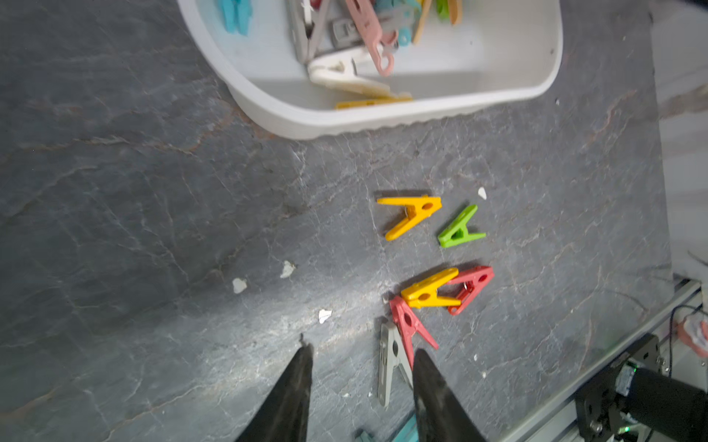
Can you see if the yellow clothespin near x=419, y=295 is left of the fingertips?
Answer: No.
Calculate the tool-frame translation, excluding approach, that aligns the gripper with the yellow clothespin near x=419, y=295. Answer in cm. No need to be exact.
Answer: It's 5 centimetres to the right and 5 centimetres down.
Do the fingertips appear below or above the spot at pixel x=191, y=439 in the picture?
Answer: The fingertips appear above the spot at pixel x=191, y=439 in the picture.
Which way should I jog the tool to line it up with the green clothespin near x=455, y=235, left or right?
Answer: Hmm, right.
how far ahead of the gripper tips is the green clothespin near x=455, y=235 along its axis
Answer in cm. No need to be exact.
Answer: The green clothespin near x=455, y=235: 13 centimetres.
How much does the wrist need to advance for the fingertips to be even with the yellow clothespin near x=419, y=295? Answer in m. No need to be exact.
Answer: Estimated 0.08 metres.
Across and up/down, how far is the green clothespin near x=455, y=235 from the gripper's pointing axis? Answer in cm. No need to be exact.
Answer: The in-plane displacement from the gripper axis to the green clothespin near x=455, y=235 amounts to 8 centimetres to the right and 2 centimetres down.
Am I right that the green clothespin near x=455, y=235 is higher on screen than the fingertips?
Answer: Yes.
